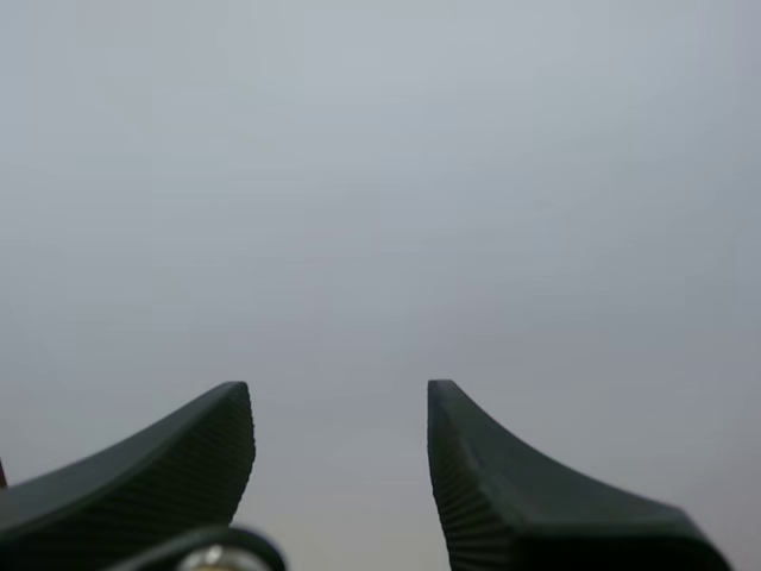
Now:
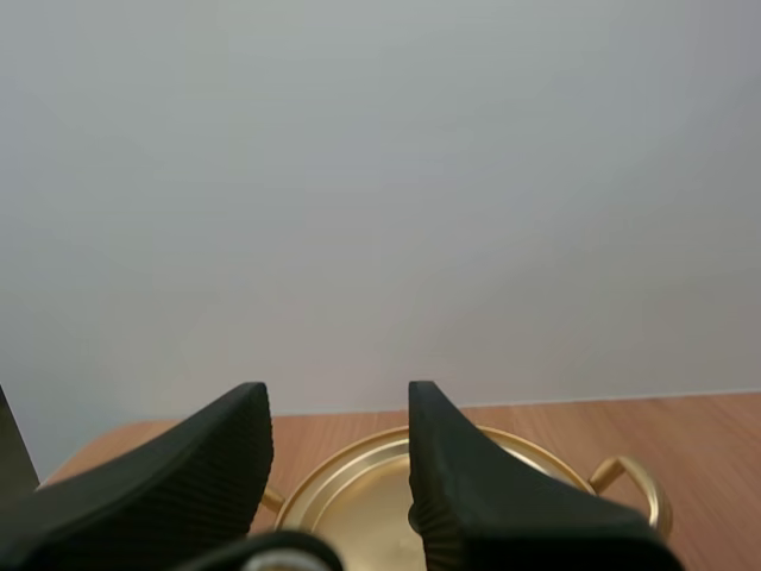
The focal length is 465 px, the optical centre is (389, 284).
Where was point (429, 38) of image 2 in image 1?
[505, 300]
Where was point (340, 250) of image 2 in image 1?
[403, 499]
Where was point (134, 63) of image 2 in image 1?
[195, 314]
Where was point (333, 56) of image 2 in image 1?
[399, 314]
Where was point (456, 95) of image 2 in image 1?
[533, 355]
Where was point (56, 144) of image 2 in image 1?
[113, 383]
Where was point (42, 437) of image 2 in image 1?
out of view
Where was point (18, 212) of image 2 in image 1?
[72, 442]
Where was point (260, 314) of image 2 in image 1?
[314, 555]
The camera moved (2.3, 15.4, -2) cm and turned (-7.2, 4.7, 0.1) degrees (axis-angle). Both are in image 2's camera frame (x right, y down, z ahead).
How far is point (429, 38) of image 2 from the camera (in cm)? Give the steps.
In image 1: (505, 300)
Lens distortion: small
With the camera's turn undone = (505, 300) rotated by (7.2, -4.7, -0.1) degrees = (465, 241)
Parallax in y = 241 - 38 = 203 px
Pixels from centre = 241 - 284 = -43 px
Depth = (focal length · move down - pixels from centre · move ahead) / parallax = (465 · 15.4 - (-43) · (-2)) / 203 = (7161 - 86) / 203 = 7075 / 203 = 34.9 cm
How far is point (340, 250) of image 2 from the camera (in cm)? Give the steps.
In image 1: (403, 499)
Lens distortion: small
With the camera's turn undone = (403, 499) rotated by (7.2, -4.7, -0.1) degrees = (365, 432)
Parallax in y = 432 - 250 = 182 px
Pixels from centre = 432 - 284 = 148 px
Depth = (focal length · move down - pixels from centre · move ahead) / parallax = (465 · 15.4 - 148 · (-2)) / 182 = (7161 - (-296)) / 182 = 7457 / 182 = 41.0 cm
